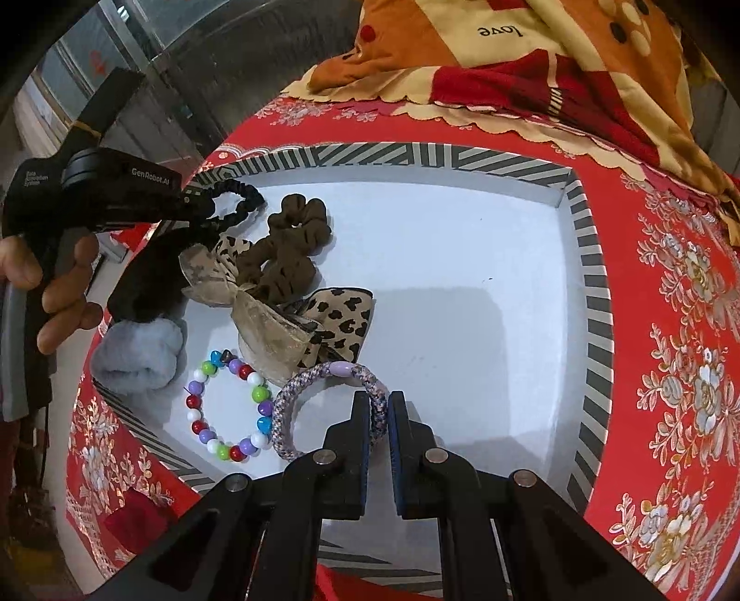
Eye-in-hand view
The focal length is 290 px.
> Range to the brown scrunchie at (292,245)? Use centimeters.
16.2 centimeters or so.
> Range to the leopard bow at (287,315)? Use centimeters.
13.4 centimeters or so.
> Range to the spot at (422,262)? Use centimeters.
16.0 centimeters or so.
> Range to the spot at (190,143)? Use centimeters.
75.8 centimeters or so.
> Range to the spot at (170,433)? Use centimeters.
15.4 centimeters or so.
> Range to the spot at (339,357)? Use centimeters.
14.1 centimeters or so.
